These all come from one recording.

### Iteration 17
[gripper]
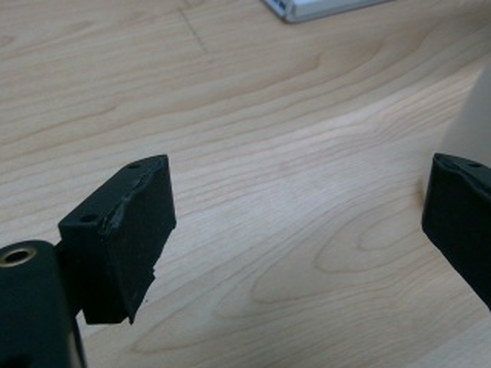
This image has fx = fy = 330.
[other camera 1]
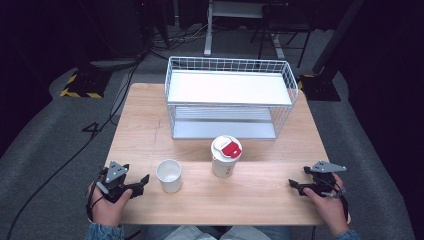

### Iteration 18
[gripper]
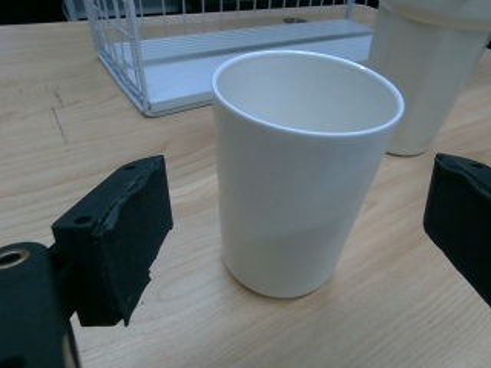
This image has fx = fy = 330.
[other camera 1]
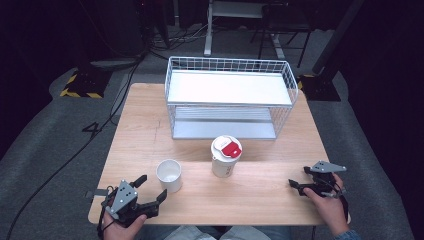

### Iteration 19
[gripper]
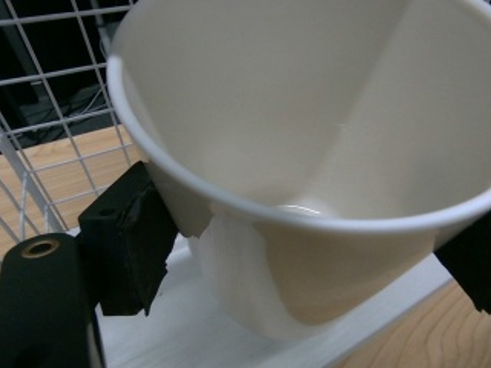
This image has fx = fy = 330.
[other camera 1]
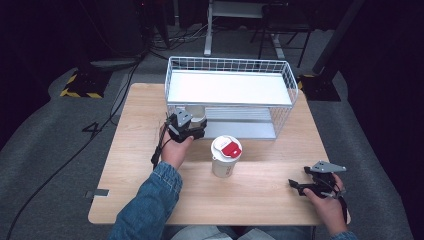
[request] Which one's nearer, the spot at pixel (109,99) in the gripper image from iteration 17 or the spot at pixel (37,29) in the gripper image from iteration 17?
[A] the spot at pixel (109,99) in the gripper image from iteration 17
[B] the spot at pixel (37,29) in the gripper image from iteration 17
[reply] [A] the spot at pixel (109,99) in the gripper image from iteration 17
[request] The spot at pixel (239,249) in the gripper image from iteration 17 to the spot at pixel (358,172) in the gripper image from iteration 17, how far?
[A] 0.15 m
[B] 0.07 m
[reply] [B] 0.07 m
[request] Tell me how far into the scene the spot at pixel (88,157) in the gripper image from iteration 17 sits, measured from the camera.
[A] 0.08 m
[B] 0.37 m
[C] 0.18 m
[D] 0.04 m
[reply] [C] 0.18 m
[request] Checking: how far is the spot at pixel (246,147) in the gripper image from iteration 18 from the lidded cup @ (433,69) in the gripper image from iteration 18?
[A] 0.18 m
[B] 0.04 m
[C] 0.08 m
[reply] [A] 0.18 m
